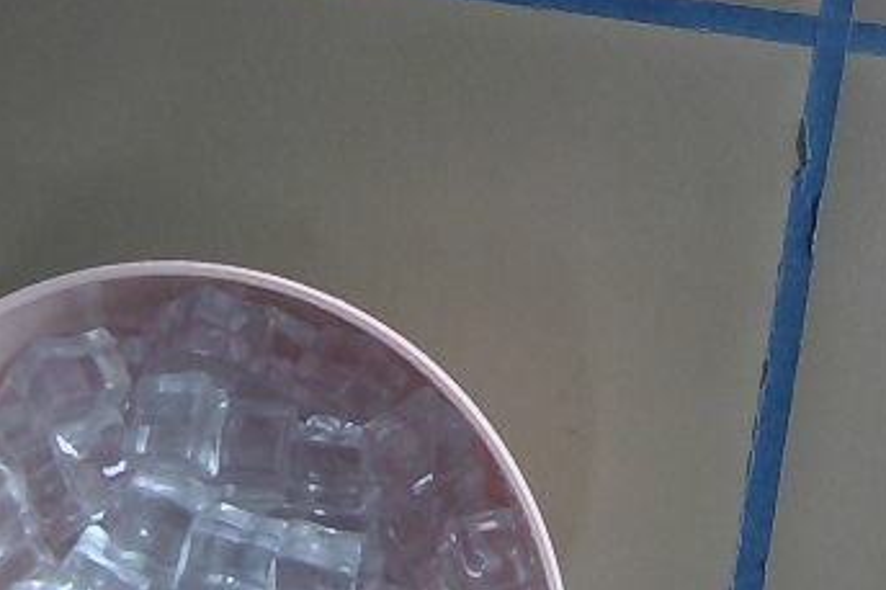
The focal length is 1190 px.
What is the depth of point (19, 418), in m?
0.341
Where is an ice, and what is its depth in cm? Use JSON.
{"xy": [179, 408], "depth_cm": 33.3}
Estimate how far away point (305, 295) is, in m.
0.297
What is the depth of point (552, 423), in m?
0.388
